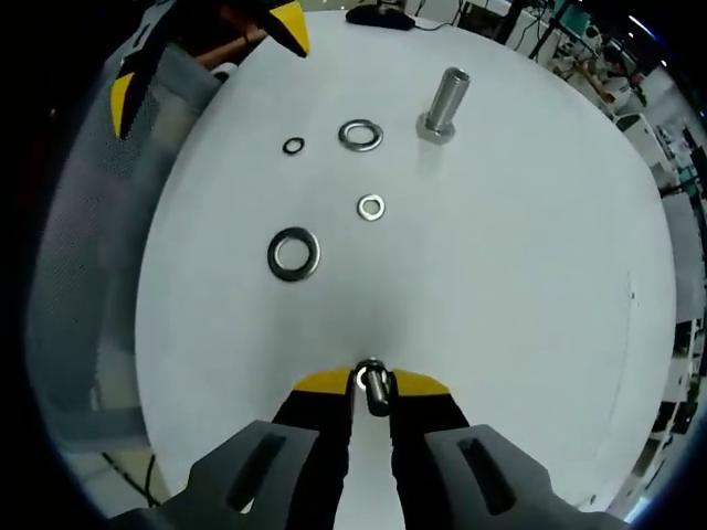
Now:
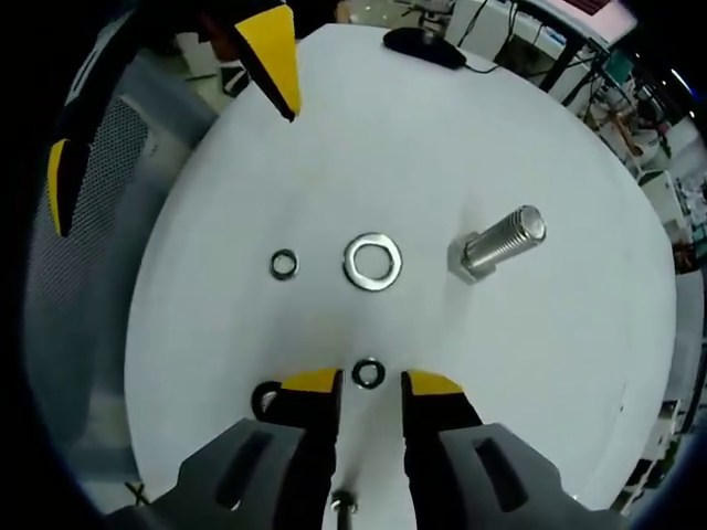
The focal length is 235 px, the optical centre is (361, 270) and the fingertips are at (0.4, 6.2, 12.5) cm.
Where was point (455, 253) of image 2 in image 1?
[421, 122]
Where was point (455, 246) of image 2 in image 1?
[420, 119]
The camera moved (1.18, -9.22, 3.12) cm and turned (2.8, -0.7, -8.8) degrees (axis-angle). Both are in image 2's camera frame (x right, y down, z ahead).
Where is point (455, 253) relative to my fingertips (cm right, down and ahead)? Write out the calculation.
Same point in image 1: (421, 122)
Lens distortion: too large to triangulate
Estimated depth ≈ 14.6 cm
Right of the camera ≈ 6.2 cm
Down from the camera ≈ -1.1 cm
Offset = (right, down, depth) − fingertips = (6.2, -1.1, 14.6) − (0.4, 6.2, 12.5) = (5.8, -7.3, 2.1) cm
Between the fingers? no
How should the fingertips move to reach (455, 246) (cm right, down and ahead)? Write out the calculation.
Same point in image 1: (420, 119)
Lens distortion: too large to triangulate
Estimated depth ≈ 14.7 cm
Right of the camera ≈ 6.2 cm
Down from the camera ≈ -1.6 cm
Offset = (right, down, depth) − fingertips = (6.2, -1.6, 14.7) − (0.4, 6.2, 12.5) = (5.8, -7.8, 2.2) cm
Between the fingers? no
